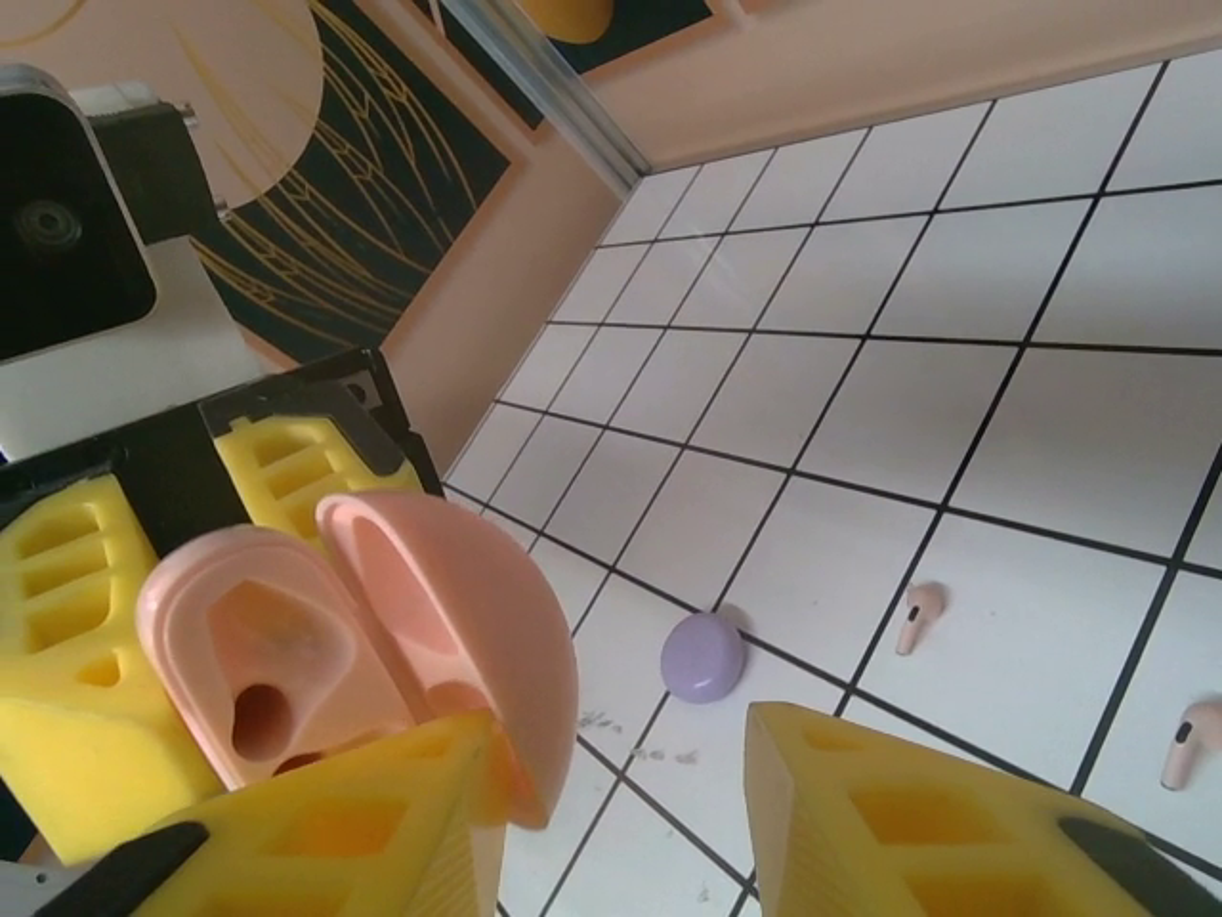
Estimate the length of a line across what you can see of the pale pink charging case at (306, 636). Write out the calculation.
Physical size ≈ 5.2 cm
Edge pixels: (139, 614), (576, 673)
Apparent size = √((576 - 139)² + (673 - 614)²) = 441 px
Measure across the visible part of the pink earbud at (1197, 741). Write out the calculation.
Physical size ≈ 3.2 cm
Edge pixels: (1182, 788), (1211, 700)
Apparent size = √((1211 - 1182)² + (788 - 700)²) = 93 px
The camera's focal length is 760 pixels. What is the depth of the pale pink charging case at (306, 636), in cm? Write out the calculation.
Depth = focal length · physical size / apparent size = 760 · 5.2 / 441 = 9.0 cm
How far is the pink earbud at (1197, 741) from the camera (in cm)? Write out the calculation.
Depth = focal length · physical size / apparent size = 760 · 3.2 / 93 = 26.2 cm
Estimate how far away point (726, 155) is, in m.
0.732
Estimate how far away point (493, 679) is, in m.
0.087
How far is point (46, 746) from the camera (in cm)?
9.0
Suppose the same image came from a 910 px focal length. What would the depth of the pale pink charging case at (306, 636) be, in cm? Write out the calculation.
Depth = focal length · physical size / apparent size = 910 · 5.2 / 441 = 10.7 cm
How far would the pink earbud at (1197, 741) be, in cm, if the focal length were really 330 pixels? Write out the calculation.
Depth = focal length · physical size / apparent size = 330 · 3.2 / 93 = 11.4 cm
